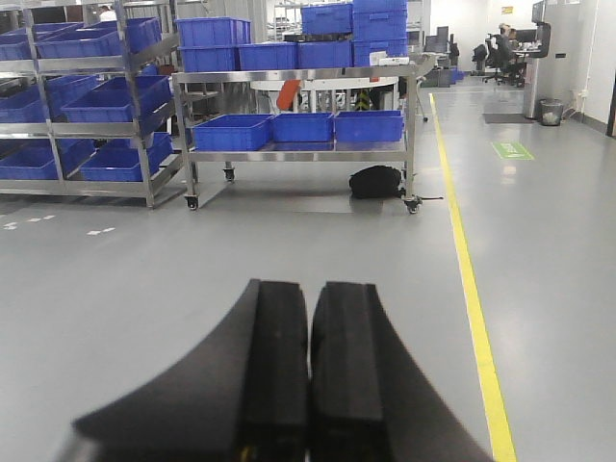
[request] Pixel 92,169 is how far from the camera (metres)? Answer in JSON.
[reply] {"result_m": 3.09}
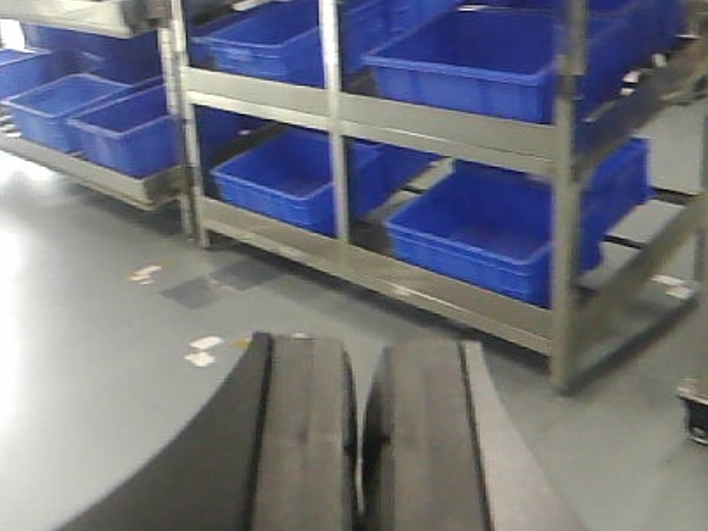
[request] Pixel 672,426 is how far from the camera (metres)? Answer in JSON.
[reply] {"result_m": 1.72}
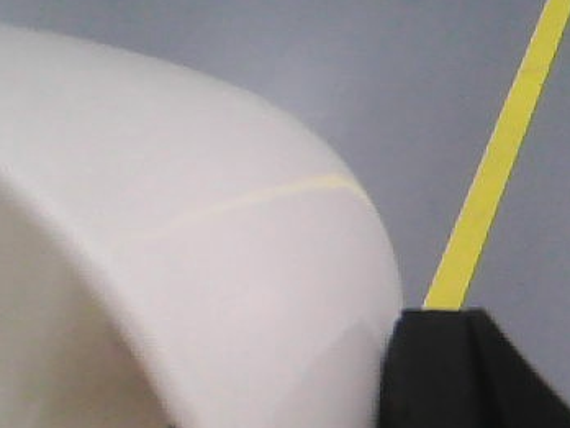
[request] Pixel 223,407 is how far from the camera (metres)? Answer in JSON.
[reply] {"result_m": 0.08}
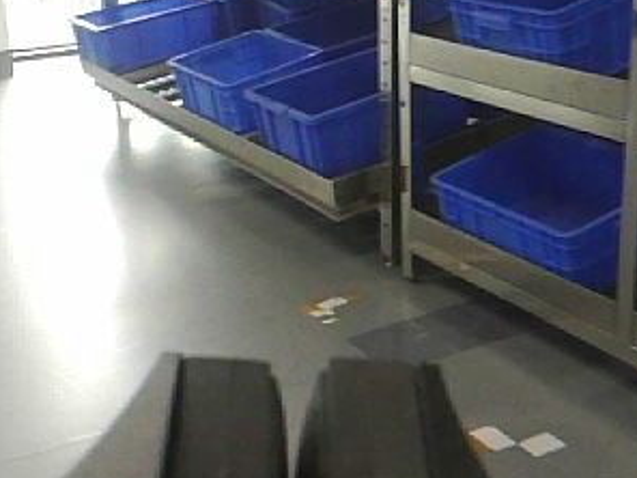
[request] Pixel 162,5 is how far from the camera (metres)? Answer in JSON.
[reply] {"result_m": 3.64}
